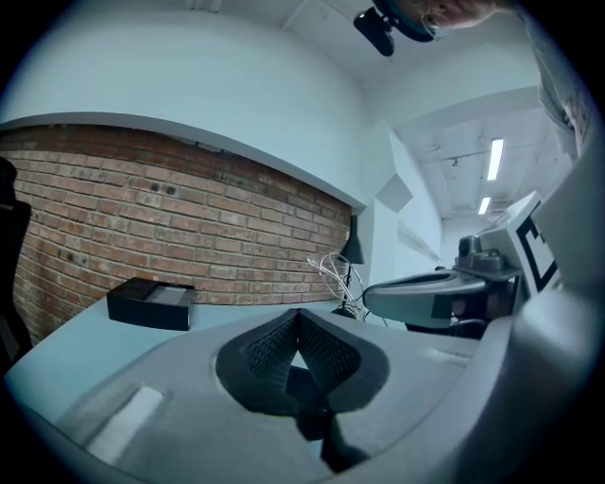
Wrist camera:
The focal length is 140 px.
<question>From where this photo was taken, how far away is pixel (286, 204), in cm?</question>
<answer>Roughly 73.9 centimetres.</answer>
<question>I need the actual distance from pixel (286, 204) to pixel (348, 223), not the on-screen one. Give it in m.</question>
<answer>Roughly 0.512 metres.</answer>
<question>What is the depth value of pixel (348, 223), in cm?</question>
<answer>Roughly 101.9 centimetres.</answer>
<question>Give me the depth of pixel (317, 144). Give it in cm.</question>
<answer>Roughly 68.8 centimetres.</answer>
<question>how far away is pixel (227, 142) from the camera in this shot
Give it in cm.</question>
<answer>Roughly 46.7 centimetres.</answer>
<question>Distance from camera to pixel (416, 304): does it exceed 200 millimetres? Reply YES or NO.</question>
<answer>NO.</answer>
